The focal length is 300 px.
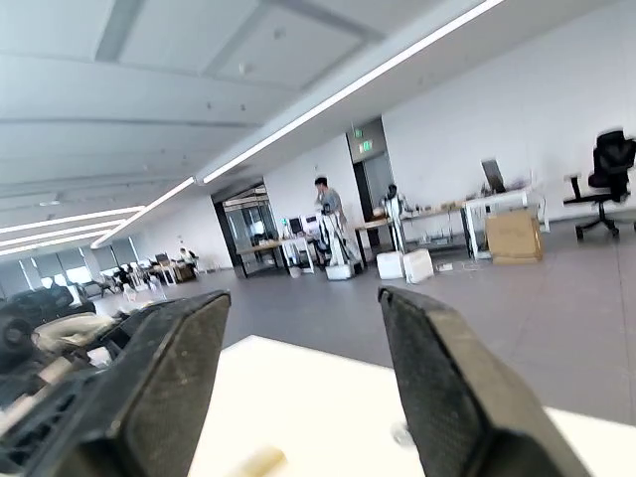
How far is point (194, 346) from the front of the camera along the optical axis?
0.07m

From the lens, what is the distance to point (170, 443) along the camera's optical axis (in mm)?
62

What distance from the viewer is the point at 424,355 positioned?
0.222 ft

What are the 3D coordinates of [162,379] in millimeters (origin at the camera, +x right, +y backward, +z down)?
(-31, -61, 24)

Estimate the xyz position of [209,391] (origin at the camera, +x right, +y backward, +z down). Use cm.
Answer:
(-2.8, -8.1, 3.5)

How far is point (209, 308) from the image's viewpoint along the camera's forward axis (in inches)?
3.26

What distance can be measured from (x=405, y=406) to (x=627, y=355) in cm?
177.6

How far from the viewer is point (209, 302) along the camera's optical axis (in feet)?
0.28

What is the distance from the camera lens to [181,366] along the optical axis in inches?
2.66

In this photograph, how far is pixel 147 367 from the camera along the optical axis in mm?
60

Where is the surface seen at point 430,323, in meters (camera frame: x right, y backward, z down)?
(0.026, -0.068, 0.014)

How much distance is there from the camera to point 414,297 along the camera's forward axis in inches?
3.26

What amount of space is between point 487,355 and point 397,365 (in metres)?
0.03

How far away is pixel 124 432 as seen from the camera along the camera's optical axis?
5.1 centimetres
